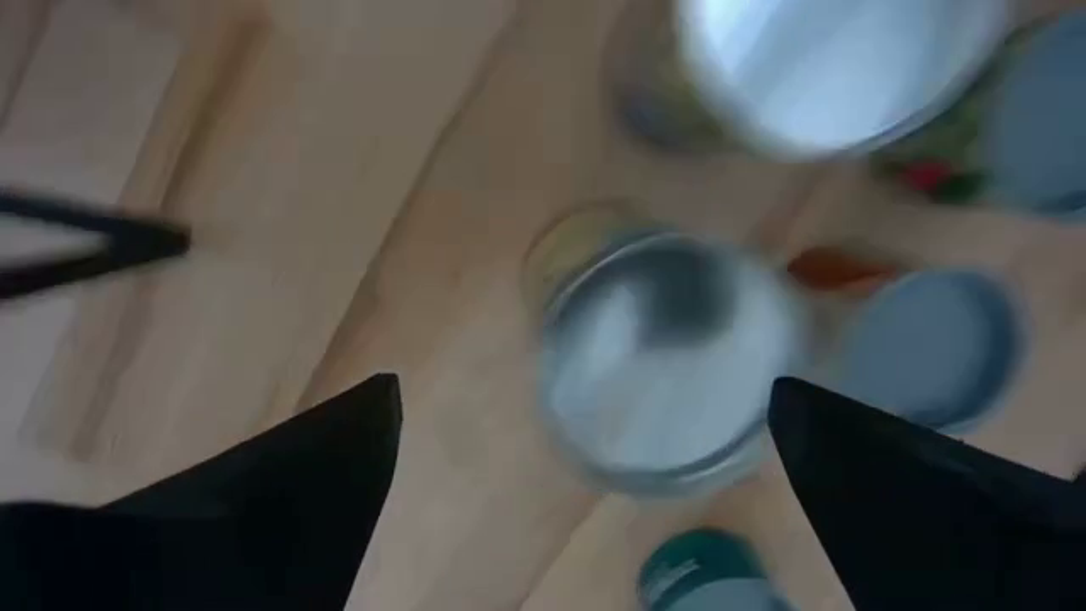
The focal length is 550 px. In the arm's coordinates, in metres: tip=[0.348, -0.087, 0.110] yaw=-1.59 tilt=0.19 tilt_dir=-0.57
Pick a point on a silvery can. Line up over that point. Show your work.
Silvery can: pixel (660, 367)
Going straight down, the gripper lands at: (576, 366)
Gap right in the picture ~ 0.021 m
Gap up in the picture ~ -0.001 m
Picture right, in the arm's axes = (cos(yaw), sin(yaw)) = (cos(-1.59), sin(-1.59)) = (-0.019, -1.000)
Picture up, in the arm's axes = (-sin(yaw), cos(yaw)) = (1.000, -0.019)
Move = gap right * picture right + gap up * picture up = 0.021 * (-0.019, -1.000) + (-0.001) * (1.000, -0.019) = (-0.001, -0.021) m
Target = tip + move = (0.348, -0.087) + (-0.001, -0.021) = (0.347, -0.108) m
Distance to move = sqrt((-0.001)**2 + (-0.021)**2) = 0.021 m
Lined up before the move (within 0.02 m)? 0.021 >= 0.02, so no
